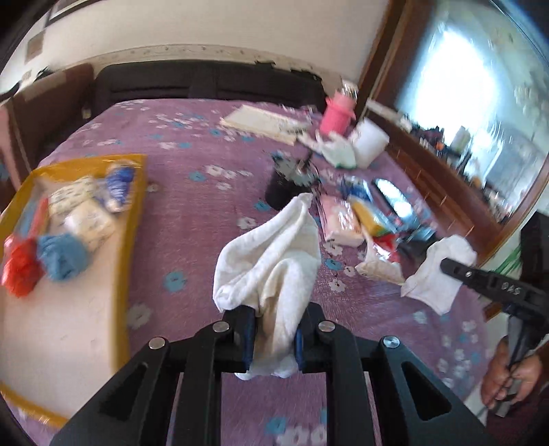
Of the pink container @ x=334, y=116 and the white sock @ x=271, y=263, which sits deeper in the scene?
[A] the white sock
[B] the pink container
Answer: B
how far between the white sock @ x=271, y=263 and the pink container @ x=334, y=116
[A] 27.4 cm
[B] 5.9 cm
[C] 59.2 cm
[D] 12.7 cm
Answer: C
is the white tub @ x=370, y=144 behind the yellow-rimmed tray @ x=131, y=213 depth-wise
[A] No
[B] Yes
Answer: B
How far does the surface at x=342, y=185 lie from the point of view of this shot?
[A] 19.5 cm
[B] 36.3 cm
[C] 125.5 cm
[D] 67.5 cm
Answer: B
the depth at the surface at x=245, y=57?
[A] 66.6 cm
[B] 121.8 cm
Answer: B
